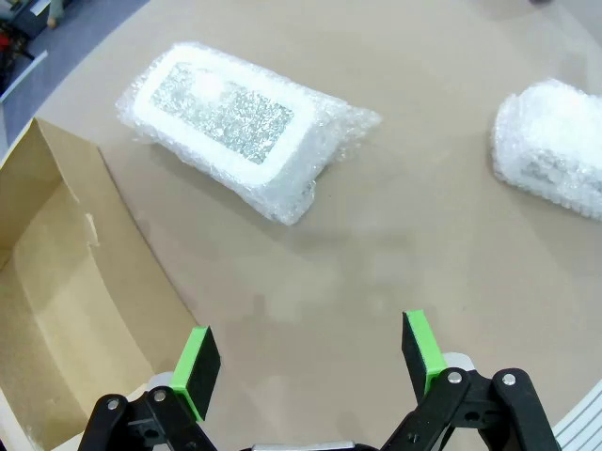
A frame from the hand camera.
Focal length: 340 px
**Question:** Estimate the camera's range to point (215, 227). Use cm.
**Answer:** approx. 26.5 cm

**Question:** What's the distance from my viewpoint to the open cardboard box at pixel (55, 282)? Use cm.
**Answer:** approx. 28.5 cm

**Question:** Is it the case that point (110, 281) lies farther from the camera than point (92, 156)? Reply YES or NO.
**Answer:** NO

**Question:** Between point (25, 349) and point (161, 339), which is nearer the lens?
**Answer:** point (161, 339)

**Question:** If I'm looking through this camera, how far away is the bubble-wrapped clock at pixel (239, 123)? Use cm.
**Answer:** approx. 20.9 cm

